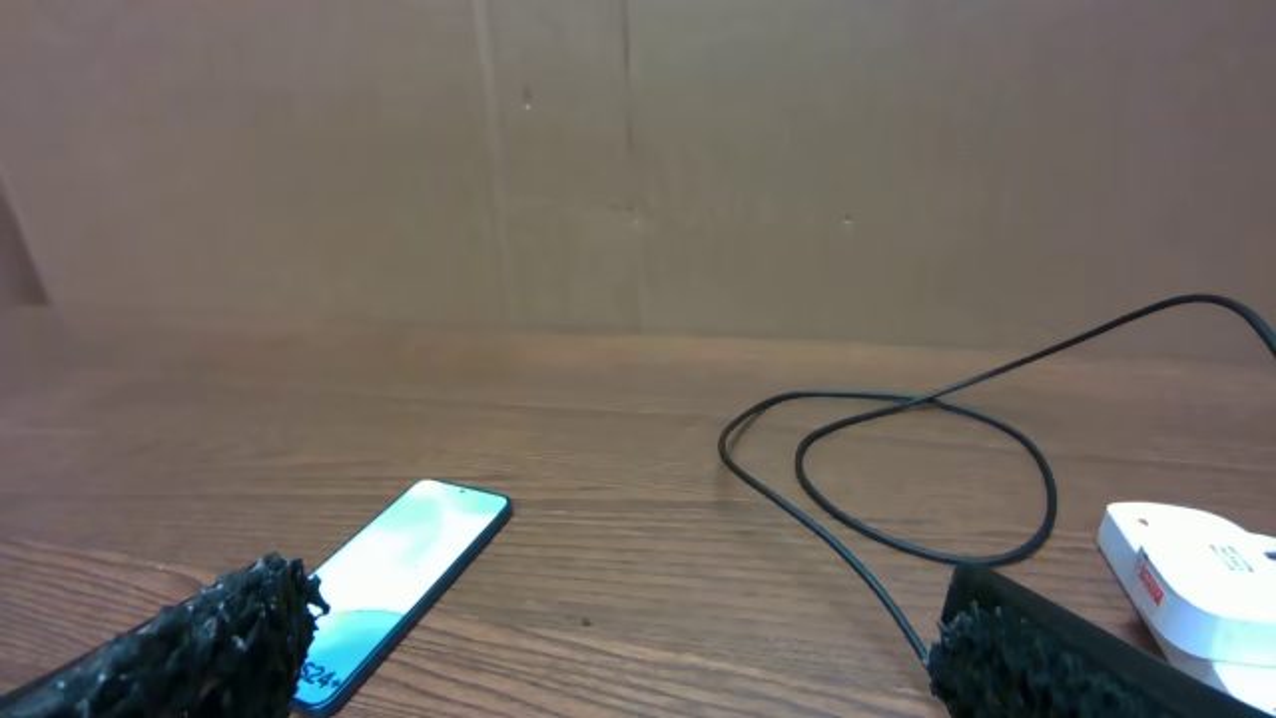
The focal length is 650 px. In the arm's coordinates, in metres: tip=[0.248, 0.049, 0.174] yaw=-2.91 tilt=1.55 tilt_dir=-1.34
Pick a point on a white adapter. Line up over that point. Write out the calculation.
White adapter: pixel (1193, 567)
Where the gripper would land: below the image
Error right in the image ~ 0.228 m
Error up in the image ~ 0.135 m
Image right, in the arm's axes = (cos(yaw), sin(yaw)) = (cos(-2.91), sin(-2.91)) = (-0.973, -0.230)
Image up, in the arm's axes = (-sin(yaw), cos(yaw)) = (0.230, -0.973)
Move = error right * image right + error up * image up = 0.228 * (-0.973, -0.230) + 0.135 * (0.230, -0.973) = (-0.191, -0.184) m
Goal = tip + move = (0.248, 0.049) + (-0.191, -0.184) = (0.057, -0.135) m
Distance to move = sqrt((-0.191)**2 + (-0.184)**2) = 0.265 m
Lined up already (within 0.02 m)? 0.265 >= 0.02, so no
